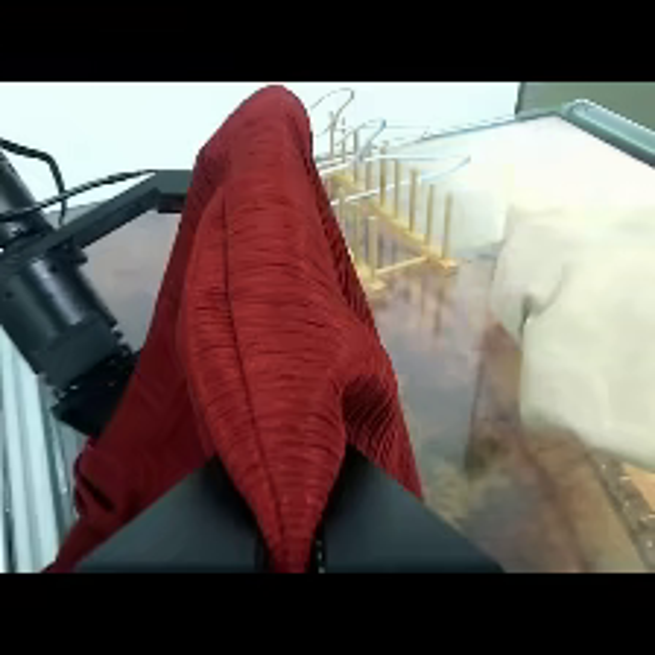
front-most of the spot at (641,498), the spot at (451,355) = the spot at (641,498)
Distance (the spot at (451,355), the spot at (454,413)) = 0.097 meters
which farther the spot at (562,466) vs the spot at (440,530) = the spot at (562,466)
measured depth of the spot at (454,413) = 0.675 meters
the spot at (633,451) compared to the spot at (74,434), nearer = the spot at (633,451)
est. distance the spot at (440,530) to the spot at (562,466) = 0.521 meters
